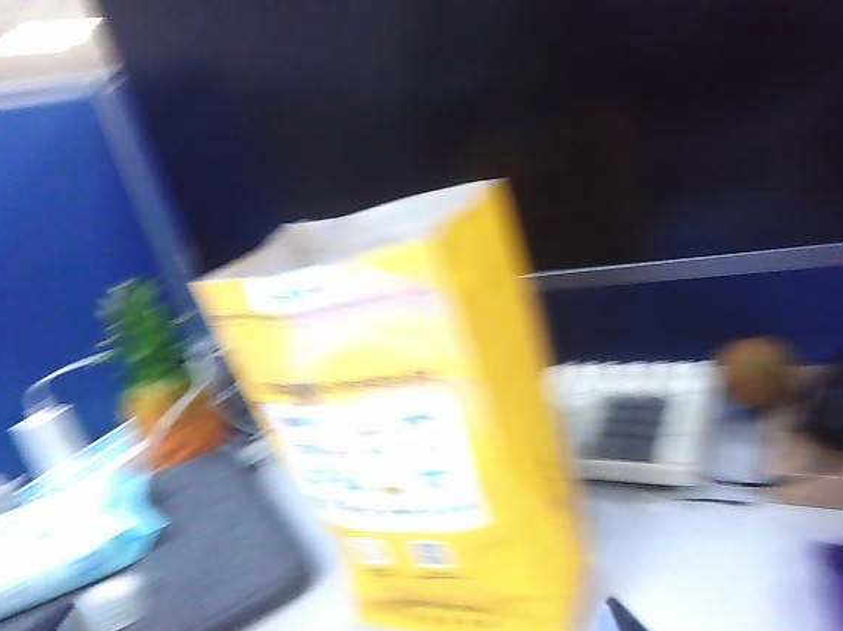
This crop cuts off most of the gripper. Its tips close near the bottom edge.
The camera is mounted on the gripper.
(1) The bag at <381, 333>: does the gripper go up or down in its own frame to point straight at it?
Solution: down
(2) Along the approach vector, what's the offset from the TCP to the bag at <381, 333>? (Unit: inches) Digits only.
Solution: 8.9
